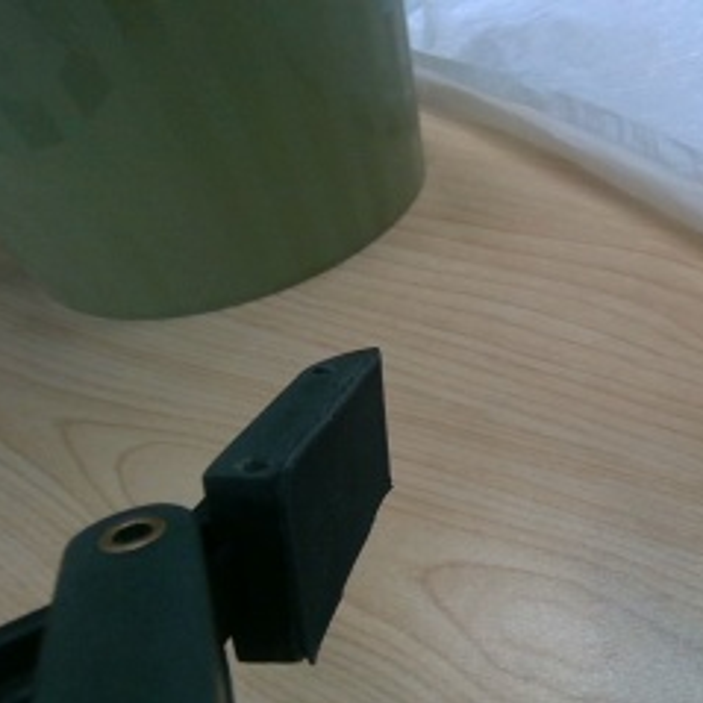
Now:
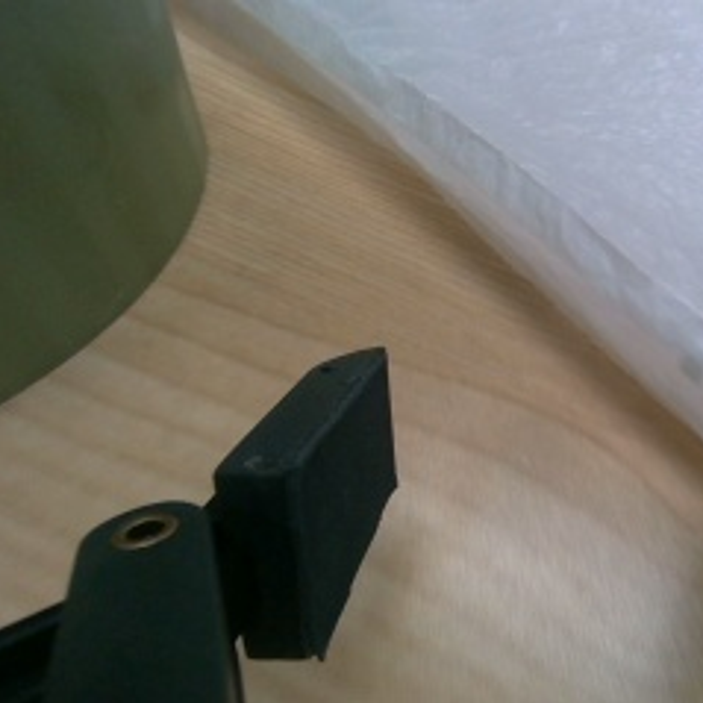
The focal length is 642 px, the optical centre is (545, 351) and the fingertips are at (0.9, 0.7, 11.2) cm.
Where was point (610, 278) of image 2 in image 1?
[688, 165]
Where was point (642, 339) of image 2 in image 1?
out of view
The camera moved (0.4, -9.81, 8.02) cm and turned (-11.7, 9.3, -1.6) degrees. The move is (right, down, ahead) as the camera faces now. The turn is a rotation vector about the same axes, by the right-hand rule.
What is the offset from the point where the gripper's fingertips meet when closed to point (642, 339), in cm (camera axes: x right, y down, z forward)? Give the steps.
Same point in image 1: out of view, so can't triangulate
Depth ≈ 14.7 cm
Right of the camera = (x - centre x) · depth / focal length = (642 - 545) · 14.7 / 642 = 2.2 cm
Down from the camera = (y - centre y) · depth / focal length = (339 - 351) · 14.7 / 642 = -0.3 cm
From the fingertips = (right, down, depth) - fingertips = (2.2, -0.3, 14.7) - (0.9, 0.7, 11.2) = (1.3, -1.0, 3.5) cm
Between the fingers? no
